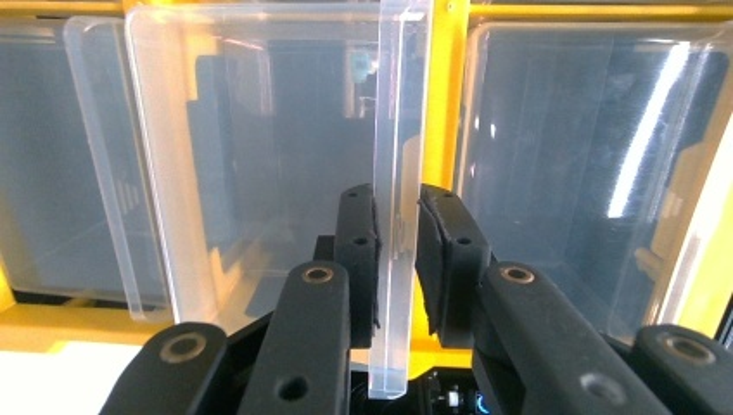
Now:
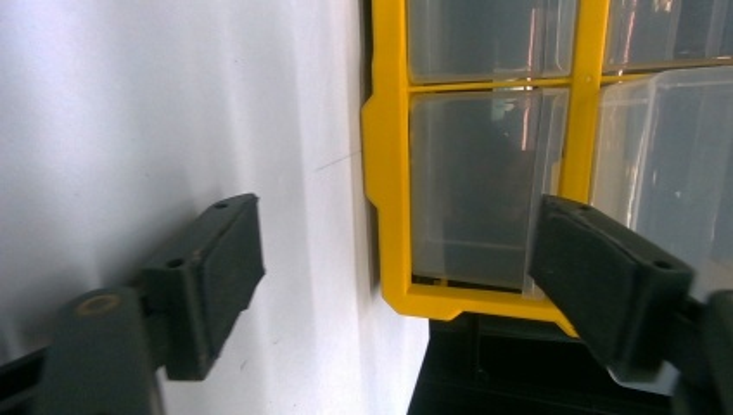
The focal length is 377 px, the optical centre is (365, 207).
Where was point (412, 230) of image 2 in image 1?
out of view
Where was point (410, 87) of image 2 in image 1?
out of view
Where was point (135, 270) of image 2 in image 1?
on the gripper
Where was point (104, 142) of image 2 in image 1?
out of view
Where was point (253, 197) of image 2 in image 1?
out of view
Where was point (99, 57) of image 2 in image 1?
out of view
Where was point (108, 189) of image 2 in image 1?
out of view
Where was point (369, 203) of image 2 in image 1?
out of view
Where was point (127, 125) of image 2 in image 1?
out of view
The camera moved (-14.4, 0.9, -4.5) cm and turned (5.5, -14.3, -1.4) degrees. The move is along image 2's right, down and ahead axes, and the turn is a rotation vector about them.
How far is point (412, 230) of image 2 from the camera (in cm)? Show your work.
In image 1: out of view, so can't triangulate
Depth by eye ~ 23.1 cm
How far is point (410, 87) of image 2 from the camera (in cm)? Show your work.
In image 1: out of view, so can't triangulate
Depth by eye ~ 20.6 cm
